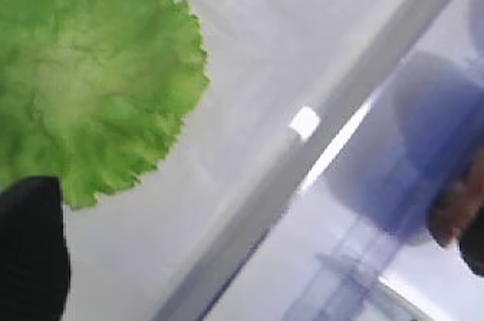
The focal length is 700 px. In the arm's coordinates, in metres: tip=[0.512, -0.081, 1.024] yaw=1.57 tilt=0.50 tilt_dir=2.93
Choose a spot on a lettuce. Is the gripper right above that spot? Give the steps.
Lettuce: at (66, 65)
Spot straight below the gripper: (229, 169)
Error right in the image ≈ -0.072 m
Error up in the image ≈ 0.046 m
Image right, in the arm's axes = (cos(yaw), sin(yaw)) = (cos(1.57), sin(1.57)) = (0.001, 1.000)
Image up, in the arm's axes = (-sin(yaw), cos(yaw)) = (-1.000, 0.001)
Move = error right * image right + error up * image up = -0.072 * (0.001, 1.000) + 0.046 * (-1.000, 0.001) = (-0.046, -0.072) m
Goal = tip + move = (0.512, -0.081) + (-0.046, -0.072) = (0.466, -0.153) m
Length of the move = sqrt((-0.046)^2 + (-0.072)^2) = 0.085 m
Lined up (within 0.02 m)? 0.085 >= 0.02, so no
